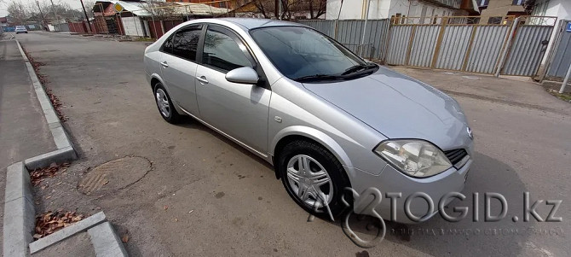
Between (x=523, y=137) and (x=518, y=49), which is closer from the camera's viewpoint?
(x=523, y=137)

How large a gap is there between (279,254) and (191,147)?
217cm

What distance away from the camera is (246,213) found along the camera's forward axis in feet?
7.96

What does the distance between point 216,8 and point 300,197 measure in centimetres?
3063

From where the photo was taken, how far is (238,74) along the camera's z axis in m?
2.35

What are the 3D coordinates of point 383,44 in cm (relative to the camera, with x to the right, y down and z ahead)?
(432, -367, 1139)

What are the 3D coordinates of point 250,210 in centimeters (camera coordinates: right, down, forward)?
(-34, 78, 246)

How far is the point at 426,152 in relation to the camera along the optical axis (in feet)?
5.98

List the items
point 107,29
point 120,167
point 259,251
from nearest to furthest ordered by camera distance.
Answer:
point 259,251 < point 120,167 < point 107,29

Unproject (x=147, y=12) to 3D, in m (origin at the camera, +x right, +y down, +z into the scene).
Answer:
(-14.19, -11.95, 26.75)

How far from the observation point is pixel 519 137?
409 centimetres

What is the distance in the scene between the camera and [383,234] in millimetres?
2207

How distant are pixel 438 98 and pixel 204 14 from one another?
26.1 meters

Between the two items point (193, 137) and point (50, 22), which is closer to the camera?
point (193, 137)

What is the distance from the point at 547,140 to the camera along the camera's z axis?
395 cm

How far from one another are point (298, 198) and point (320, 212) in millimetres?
248

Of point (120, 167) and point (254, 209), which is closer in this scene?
point (254, 209)

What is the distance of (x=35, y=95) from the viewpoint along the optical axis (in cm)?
566

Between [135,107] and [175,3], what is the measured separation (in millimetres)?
22840

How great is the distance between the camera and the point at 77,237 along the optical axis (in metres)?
1.99

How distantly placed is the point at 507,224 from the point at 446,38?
938 centimetres

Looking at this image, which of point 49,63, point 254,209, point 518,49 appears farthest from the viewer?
point 49,63

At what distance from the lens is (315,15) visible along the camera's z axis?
57.9 feet
